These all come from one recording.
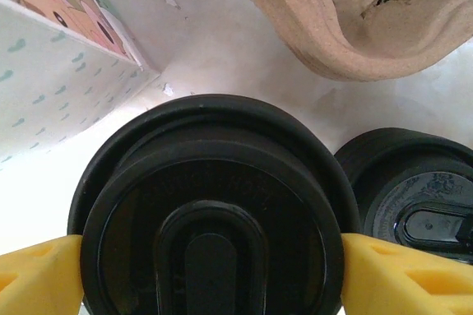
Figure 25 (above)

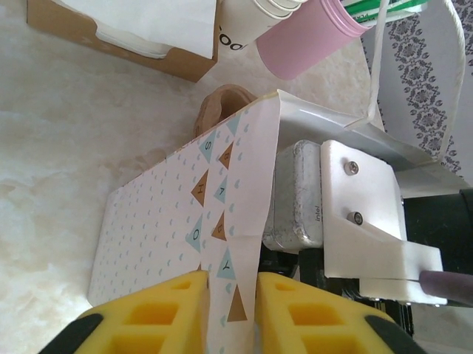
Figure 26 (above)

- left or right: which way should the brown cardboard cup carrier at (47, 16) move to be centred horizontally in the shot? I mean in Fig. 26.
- Right
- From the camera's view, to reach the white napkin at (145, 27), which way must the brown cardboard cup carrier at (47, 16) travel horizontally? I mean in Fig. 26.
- Right
